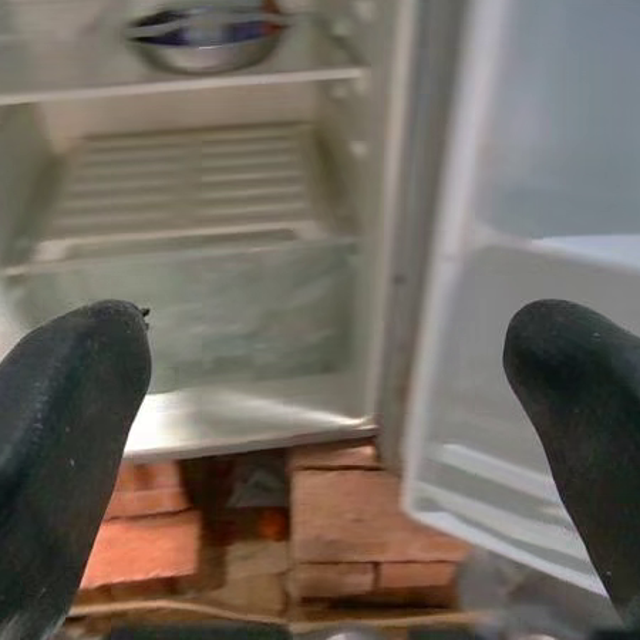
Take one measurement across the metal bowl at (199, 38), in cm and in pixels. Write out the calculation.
Actual span ≈ 13.7 cm
Edges: (134, 46), (288, 28)
Apparent span = √((288 − 134)² + (46 − 28)²) = 155 px
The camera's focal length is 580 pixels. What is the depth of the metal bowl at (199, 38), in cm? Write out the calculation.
Distance from the camera = focal length × actual span ÷ apparent span = 580 × 13.7 ÷ 155 = 51.3 cm
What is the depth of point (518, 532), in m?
0.530
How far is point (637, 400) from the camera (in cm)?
6.9
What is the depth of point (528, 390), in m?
0.097
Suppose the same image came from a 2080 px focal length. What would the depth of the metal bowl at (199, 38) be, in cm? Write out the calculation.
Distance from the camera = focal length × actual span ÷ apparent span = 2080 × 13.7 ÷ 155 = 183.8 cm
